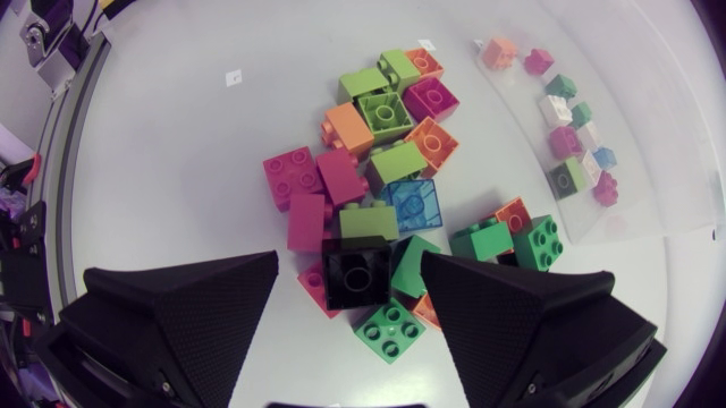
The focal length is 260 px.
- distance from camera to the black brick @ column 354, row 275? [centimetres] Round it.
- 12 centimetres
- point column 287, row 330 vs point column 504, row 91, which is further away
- point column 504, row 91
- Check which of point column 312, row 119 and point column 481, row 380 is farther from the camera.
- point column 312, row 119
